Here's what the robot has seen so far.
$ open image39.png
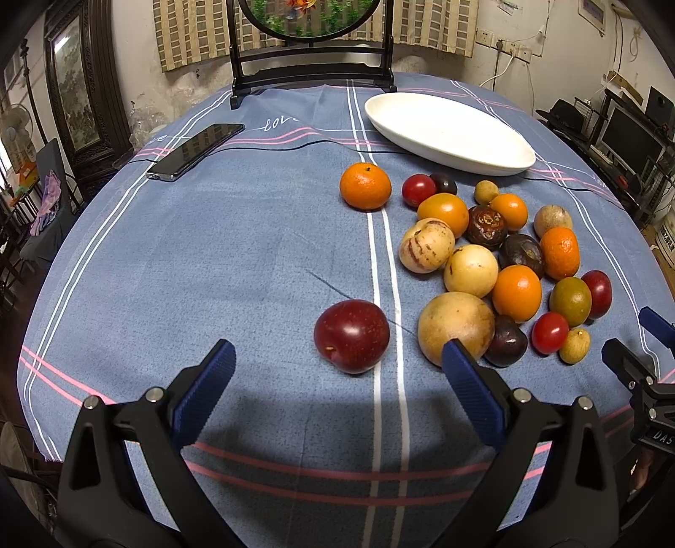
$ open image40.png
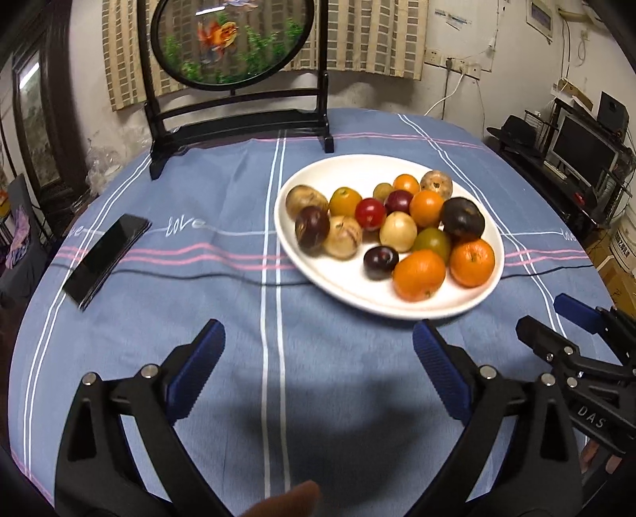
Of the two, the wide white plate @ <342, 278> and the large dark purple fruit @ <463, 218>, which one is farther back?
wide white plate
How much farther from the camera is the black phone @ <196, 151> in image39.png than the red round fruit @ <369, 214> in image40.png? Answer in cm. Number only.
8.2
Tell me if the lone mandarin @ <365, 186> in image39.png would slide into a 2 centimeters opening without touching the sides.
No
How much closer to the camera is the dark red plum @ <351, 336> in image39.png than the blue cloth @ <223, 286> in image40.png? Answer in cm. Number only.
8.8
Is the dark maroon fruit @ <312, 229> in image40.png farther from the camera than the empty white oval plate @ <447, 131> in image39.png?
No
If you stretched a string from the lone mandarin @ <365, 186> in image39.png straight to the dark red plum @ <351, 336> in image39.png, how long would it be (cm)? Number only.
13.0
